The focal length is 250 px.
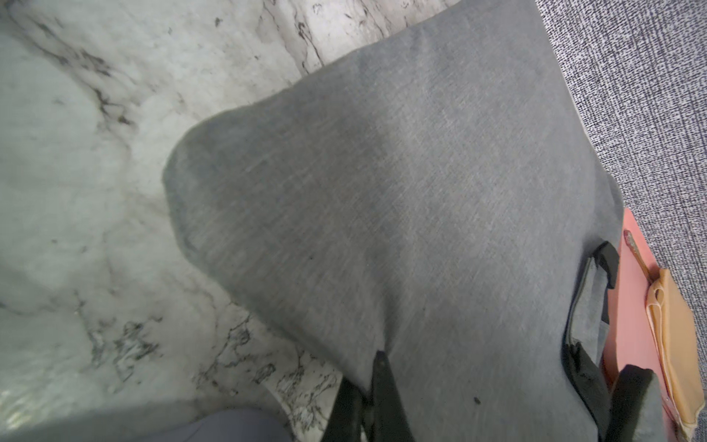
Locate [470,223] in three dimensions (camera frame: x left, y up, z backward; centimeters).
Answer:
(-6.4, -0.1, -14.1)

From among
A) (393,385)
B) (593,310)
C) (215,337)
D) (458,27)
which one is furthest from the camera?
(593,310)

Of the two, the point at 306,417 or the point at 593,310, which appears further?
the point at 593,310

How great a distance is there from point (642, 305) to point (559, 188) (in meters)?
0.355

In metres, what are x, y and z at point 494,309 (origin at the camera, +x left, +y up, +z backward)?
(-0.080, -0.047, -0.144)

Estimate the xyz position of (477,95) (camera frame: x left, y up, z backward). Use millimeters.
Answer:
(-81, 80, -167)

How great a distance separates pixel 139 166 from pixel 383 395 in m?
0.114

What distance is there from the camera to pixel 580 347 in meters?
0.196

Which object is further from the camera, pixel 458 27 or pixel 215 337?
pixel 458 27

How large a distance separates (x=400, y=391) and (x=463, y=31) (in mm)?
221

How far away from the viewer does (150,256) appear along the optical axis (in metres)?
0.092

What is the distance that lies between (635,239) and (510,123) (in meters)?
0.431

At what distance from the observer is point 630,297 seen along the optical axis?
368mm

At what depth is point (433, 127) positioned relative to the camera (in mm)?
138

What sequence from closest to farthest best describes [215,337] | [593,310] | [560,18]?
1. [215,337]
2. [593,310]
3. [560,18]

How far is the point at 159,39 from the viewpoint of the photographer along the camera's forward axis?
10.1cm

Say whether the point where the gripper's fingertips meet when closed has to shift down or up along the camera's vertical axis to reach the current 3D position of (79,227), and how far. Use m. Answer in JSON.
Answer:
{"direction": "up", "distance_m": 0.049}

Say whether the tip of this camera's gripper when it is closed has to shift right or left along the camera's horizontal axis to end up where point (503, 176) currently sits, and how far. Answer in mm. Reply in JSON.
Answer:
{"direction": "right", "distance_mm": 98}

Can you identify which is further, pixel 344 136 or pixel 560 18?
pixel 560 18

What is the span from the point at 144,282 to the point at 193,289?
1.6 centimetres

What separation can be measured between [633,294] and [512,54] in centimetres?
41.3

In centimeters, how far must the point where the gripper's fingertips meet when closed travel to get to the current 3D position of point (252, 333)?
4.8

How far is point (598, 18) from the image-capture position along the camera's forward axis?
34.1 cm

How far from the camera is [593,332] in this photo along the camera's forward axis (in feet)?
0.709

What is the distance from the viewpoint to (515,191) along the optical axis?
0.574ft

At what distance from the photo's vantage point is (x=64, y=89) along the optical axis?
0.280 ft

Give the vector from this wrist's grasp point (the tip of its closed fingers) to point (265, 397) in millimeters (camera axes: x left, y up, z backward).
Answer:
(40, -21, -12)
